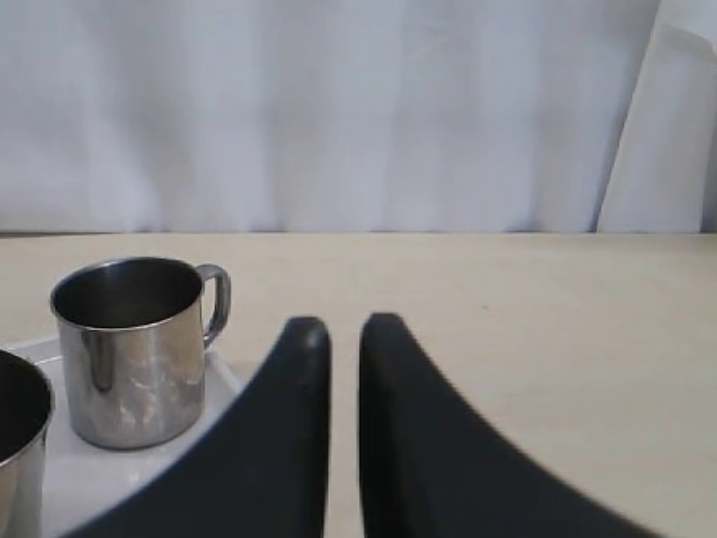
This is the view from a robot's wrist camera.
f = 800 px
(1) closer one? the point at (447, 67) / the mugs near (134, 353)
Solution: mugs near (134, 353)
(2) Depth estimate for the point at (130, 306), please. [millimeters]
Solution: 480
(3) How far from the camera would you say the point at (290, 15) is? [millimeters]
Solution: 633
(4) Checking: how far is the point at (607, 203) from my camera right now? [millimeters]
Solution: 760
